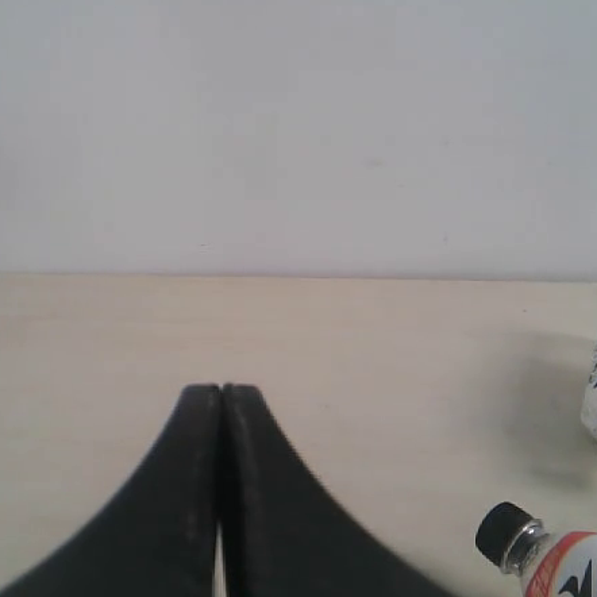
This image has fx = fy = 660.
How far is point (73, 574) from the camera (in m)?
0.063
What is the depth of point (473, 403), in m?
0.498
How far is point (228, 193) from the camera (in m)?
0.660
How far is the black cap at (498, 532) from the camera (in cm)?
33.0
